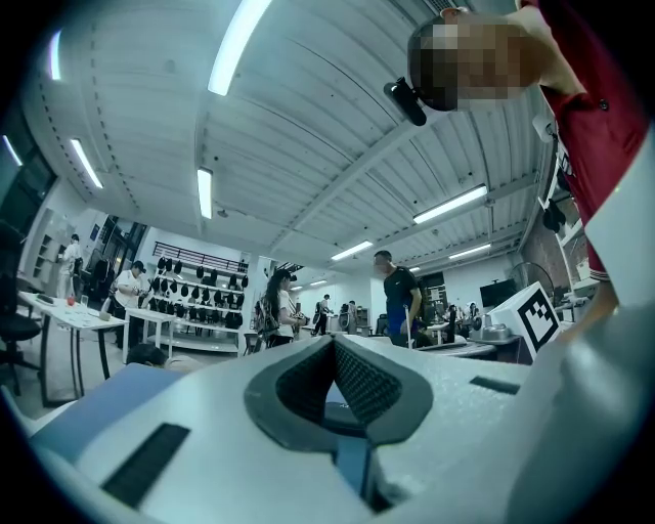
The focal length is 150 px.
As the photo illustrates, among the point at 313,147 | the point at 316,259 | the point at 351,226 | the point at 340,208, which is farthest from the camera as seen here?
the point at 316,259

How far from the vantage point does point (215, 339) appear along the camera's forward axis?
10.138 ft

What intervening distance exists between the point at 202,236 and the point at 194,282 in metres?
1.460

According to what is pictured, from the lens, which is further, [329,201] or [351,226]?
[351,226]

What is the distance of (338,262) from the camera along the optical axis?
16.532 feet

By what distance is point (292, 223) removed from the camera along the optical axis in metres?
3.241

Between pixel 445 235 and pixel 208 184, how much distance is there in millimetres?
4981

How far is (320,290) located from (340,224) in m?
2.869

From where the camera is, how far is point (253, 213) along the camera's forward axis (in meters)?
2.910

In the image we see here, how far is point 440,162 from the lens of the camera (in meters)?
1.659

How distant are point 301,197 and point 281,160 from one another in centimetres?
75.9

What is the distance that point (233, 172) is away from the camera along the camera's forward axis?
1.933 metres

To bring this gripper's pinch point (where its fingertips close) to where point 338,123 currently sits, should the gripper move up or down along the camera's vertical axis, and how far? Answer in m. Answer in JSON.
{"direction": "up", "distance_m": 1.564}

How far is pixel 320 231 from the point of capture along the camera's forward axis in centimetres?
356.2

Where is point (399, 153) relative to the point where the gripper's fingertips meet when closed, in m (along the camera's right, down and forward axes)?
(0.904, -1.432, 1.548)

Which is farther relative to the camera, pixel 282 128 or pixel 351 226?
pixel 351 226

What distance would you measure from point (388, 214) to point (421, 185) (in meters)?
0.866

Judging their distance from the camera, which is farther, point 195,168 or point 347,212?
point 347,212

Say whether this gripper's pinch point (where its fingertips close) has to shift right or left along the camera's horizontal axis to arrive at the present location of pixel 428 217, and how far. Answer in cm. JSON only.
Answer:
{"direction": "right", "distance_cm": 162.3}

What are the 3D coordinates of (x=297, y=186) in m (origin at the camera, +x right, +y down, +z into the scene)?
(-0.501, -1.169, 2.309)

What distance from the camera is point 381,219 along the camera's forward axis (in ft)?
10.022

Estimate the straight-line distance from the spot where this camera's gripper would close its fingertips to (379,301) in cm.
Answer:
548.0

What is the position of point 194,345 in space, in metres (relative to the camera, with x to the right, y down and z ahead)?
(-2.766, 1.775, 2.362)

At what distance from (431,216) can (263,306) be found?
2.736 metres

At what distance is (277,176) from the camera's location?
209.3cm

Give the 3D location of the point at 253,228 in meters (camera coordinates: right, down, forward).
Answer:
(-1.807, -0.748, 3.460)

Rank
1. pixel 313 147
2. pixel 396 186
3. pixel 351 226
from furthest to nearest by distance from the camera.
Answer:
pixel 351 226, pixel 396 186, pixel 313 147
